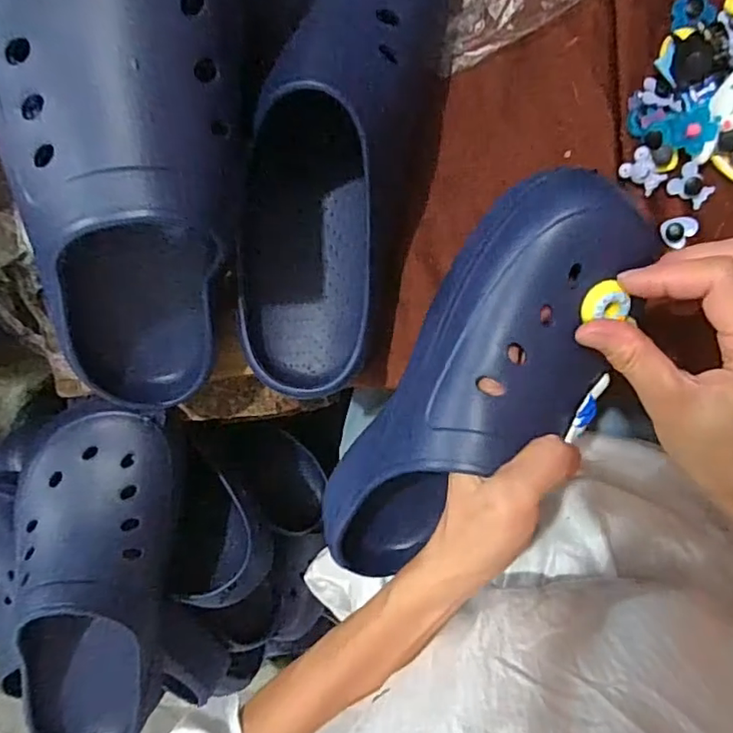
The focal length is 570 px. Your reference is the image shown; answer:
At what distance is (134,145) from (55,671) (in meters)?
0.384

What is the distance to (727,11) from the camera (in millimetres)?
318

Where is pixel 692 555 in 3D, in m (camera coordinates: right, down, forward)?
(0.227, 0.132, 0.360)

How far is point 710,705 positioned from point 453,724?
112 millimetres

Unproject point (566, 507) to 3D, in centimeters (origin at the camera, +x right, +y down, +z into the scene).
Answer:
(14.3, 10.1, 38.1)

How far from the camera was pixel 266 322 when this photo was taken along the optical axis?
1.218ft

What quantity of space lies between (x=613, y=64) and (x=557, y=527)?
299mm

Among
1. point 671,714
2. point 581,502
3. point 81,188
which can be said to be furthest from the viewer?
point 581,502

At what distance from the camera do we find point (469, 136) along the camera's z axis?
36.2 centimetres

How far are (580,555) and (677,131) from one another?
0.272 meters

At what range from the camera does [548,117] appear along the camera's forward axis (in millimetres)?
351

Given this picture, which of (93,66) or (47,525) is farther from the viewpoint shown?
(47,525)

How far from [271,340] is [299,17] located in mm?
176

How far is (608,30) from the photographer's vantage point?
340mm

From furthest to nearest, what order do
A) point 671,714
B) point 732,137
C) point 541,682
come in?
point 732,137
point 541,682
point 671,714

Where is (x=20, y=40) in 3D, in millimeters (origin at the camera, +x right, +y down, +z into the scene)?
(-134, -128, 252)

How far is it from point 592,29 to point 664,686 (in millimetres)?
362

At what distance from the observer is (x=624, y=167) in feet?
1.116

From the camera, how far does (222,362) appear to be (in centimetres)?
44.4

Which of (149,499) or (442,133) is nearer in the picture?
(442,133)

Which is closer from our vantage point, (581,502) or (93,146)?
(93,146)

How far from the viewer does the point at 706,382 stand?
9.40 inches

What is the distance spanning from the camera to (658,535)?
14.45 inches
